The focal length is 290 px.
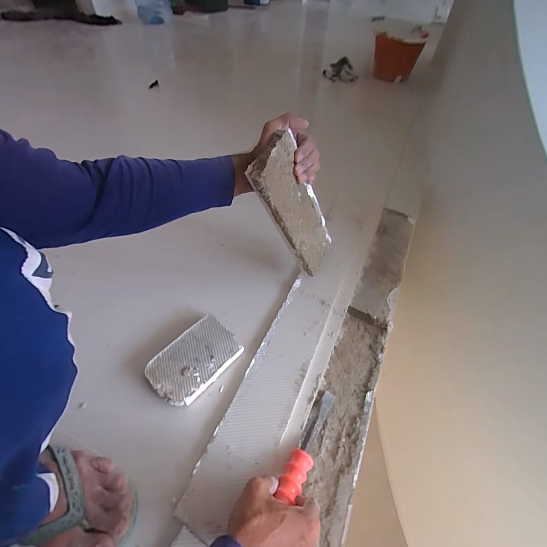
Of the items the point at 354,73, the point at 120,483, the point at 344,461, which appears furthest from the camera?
the point at 354,73

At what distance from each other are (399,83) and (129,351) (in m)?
1.84

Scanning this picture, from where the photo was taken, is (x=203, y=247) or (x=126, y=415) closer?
(x=126, y=415)

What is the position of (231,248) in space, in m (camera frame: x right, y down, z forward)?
(-0.103, -0.060, 0.711)

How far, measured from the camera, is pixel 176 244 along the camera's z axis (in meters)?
0.71

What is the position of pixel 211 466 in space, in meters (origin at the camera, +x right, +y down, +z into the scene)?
(-0.089, 0.276, 0.416)

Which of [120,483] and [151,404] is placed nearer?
[120,483]

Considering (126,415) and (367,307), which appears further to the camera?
(367,307)

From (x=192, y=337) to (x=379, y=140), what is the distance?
4.728ft

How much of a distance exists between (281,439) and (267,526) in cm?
14.3

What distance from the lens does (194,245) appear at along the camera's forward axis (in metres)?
0.71

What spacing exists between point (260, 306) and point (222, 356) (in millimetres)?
134

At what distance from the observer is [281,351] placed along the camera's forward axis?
53.2 centimetres

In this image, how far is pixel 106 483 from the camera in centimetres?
39.3

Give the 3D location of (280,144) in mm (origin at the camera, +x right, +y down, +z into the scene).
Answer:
(11, -190, 430)

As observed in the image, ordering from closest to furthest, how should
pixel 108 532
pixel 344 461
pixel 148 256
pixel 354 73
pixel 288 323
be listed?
pixel 108 532 → pixel 344 461 → pixel 288 323 → pixel 148 256 → pixel 354 73

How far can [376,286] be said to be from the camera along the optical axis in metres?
0.66

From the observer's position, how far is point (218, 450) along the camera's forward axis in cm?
42.8

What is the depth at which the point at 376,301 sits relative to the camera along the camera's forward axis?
2.077ft

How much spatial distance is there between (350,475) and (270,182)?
0.46 meters

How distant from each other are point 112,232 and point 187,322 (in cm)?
25.3

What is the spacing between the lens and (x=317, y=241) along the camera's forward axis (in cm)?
58.5

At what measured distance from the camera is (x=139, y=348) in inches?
21.56
